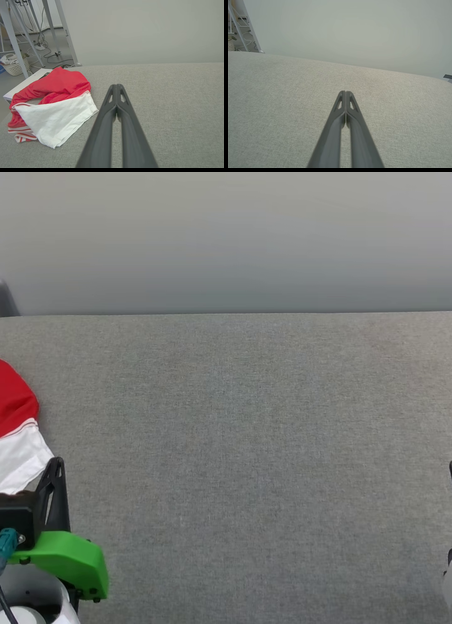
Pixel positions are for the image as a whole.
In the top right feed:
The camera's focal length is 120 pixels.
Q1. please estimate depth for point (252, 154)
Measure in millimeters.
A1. 188 millimeters

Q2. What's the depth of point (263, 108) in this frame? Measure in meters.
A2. 0.256 meters

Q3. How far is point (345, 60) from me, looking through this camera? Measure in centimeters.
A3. 66.0 centimeters

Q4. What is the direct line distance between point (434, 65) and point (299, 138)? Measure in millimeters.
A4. 673 millimeters

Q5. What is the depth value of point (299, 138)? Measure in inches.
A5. 8.3 inches

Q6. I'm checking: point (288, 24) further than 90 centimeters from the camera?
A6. no

